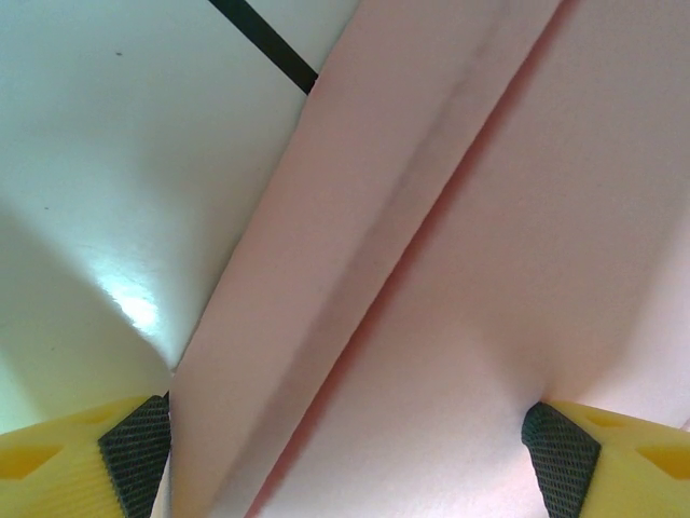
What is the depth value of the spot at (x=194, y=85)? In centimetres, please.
6.9
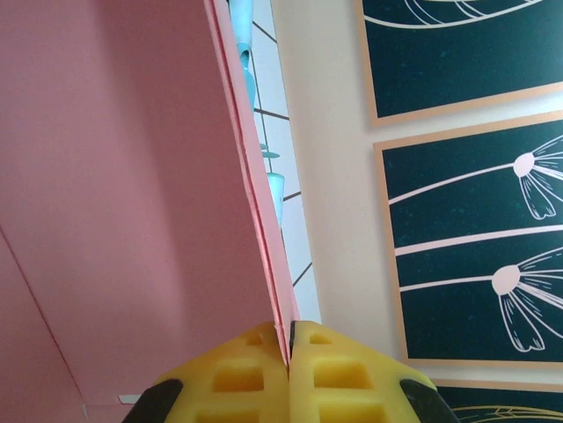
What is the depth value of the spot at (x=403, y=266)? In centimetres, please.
49.0
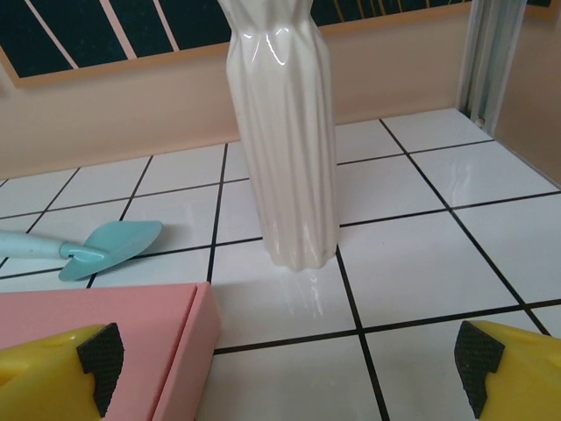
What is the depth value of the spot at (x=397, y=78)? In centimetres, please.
45.3
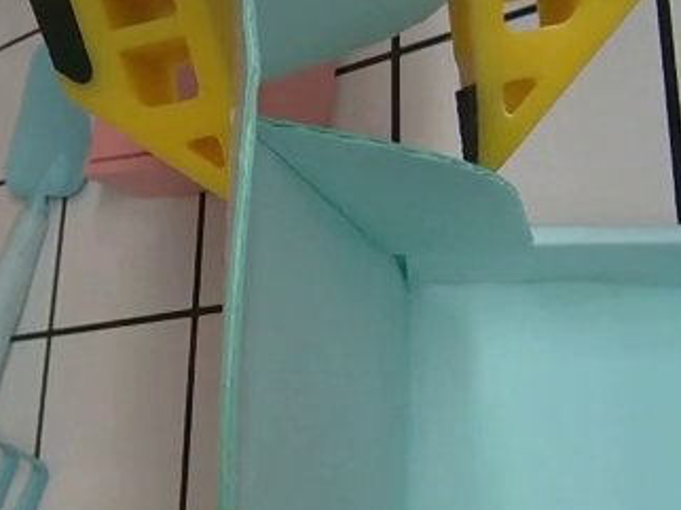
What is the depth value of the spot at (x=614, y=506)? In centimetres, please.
25.2
